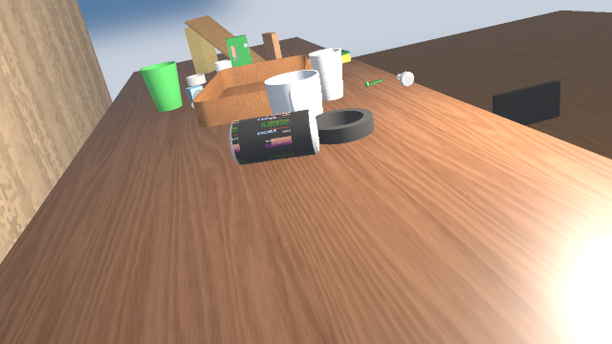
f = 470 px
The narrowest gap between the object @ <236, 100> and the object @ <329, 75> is 1.7 cm.
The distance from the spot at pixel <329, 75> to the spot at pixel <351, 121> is 18.0 cm.
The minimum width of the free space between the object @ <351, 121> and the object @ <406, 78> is 20.0 cm.
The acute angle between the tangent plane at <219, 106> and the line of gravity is 0 degrees.
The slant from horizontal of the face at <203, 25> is 41 degrees.
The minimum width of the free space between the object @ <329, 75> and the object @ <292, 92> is 5.4 cm.
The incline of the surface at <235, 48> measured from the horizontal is 90 degrees.
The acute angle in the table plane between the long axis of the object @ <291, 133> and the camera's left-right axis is 4 degrees.
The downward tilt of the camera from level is 23 degrees.
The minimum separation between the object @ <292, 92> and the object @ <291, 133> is 7.1 cm.
